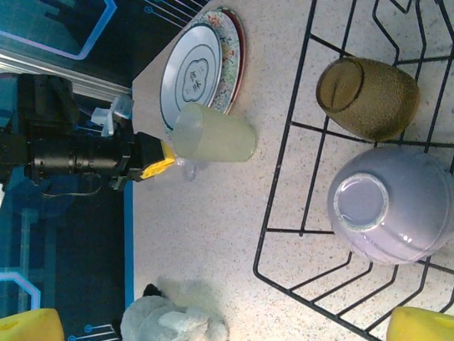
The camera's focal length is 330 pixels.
Prompt: Depth to the brown cup located at (369, 96), please. (in centimetres) Reply in plain English.
Response: It's roughly 27.8 centimetres from the lens.

Prompt: Depth to the white plush toy, please. (in centimetres) Reply in plain English.
Response: It's roughly 48.9 centimetres from the lens.

Prompt: Depth to the dish rack, please. (in centimetres) Reply in plain English.
Response: It's roughly 31.3 centimetres from the lens.

Prompt: Depth to the pale frosted translucent cup located at (207, 135), please. (in centimetres) Reply in plain English.
Response: It's roughly 43.9 centimetres from the lens.

Prompt: What is the true length of the pale frosted translucent cup located at (207, 135), not its size in pixels (centimetres)? Reply in plain English.
Response: I'd guess 12.8 centimetres.

